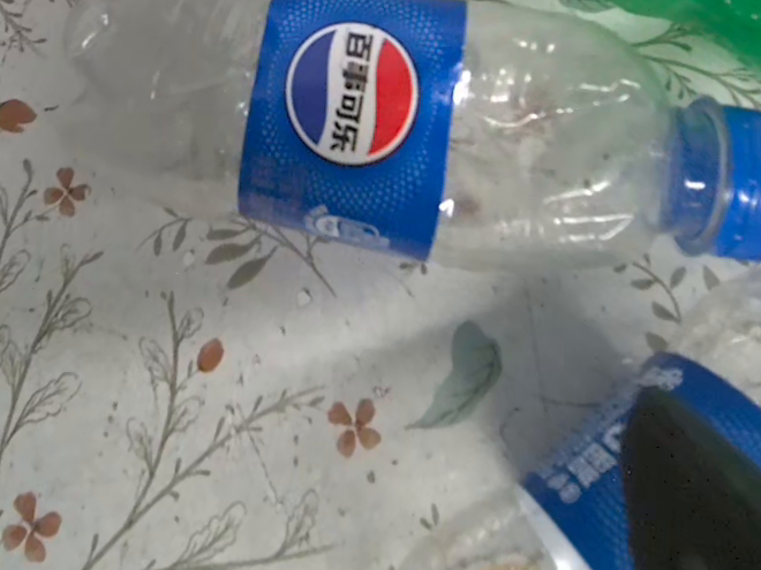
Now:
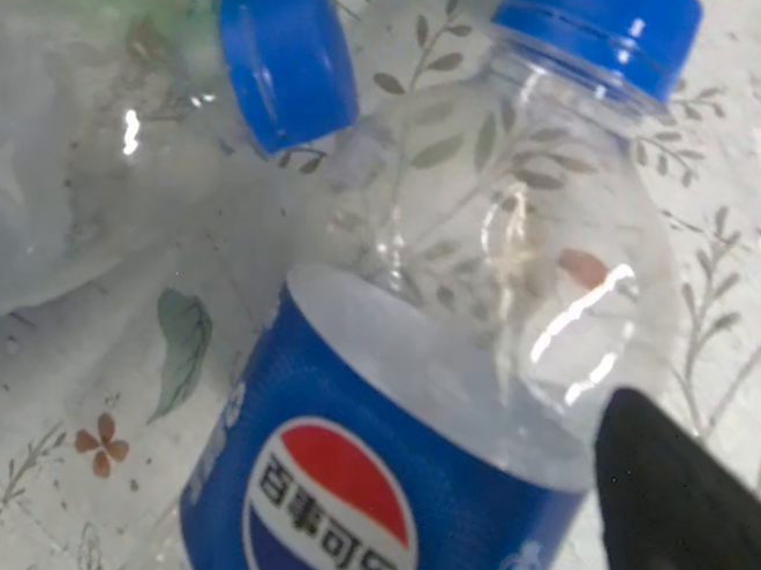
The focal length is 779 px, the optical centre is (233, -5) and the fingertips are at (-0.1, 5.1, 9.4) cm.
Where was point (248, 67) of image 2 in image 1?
[746, 177]
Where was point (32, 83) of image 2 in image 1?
[563, 94]
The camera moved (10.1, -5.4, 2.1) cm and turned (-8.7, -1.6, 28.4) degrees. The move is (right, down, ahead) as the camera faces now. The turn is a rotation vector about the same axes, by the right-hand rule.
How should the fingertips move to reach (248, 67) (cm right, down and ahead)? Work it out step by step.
In image 1: (746, 177)
Lens distortion: small
Without the rotation = (746, 177) rotated by (8.7, 1.6, -28.4) degrees = (774, -212)
Shift in x = 774 - 248 = 526 px
Pixels from centre = 774 - 233 = 541 px
Depth = (focal length * move right - pixels from centre * move ahead) / shift = (779 * 10.1 - 541 * 2.1) / 526 = (7867.9 - 1136.1) / 526 = 6731.8 / 526 = 12.8 cm
Right of the camera = (x - centre x) * depth / focal length = (248 - 233) * 12.8 / 779 = 0.2 cm
Down from the camera = (y - centre y) * depth / focal length = (67 - (-5)) * 12.8 / 779 = 1.2 cm
From the fingertips = (right, down, depth) - fingertips = (0.2, 1.2, 12.8) - (-0.1, 5.1, 9.4) = (0.3, -3.9, 3.4) cm
Would closing now pinch that exact spot? no
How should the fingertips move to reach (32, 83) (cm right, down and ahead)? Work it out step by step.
In image 1: (563, 94)
Lens distortion: small
Without the rotation = (563, 94) rotated by (8.7, 1.6, -28.4) degrees = (570, -197)
Shift in x = 570 - 32 = 538 px
Pixels from centre = 570 - 233 = 337 px
Depth = (focal length * move right - pixels from centre * move ahead) / shift = (779 * 10.1 - 337 * 2.1) / 538 = (7867.9 - 707.7) / 538 = 7160.2 / 538 = 13.3 cm
Right of the camera = (x - centre x) * depth / focal length = (32 - 233) * 13.3 / 779 = -3.4 cm
Down from the camera = (y - centre y) * depth / focal length = (83 - (-5)) * 13.3 / 779 = 1.5 cm
From the fingertips = (right, down, depth) - fingertips = (-3.4, 1.5, 13.3) - (-0.1, 5.1, 9.4) = (-3.3, -3.6, 3.9) cm
Would closing now pinch that exact spot? no
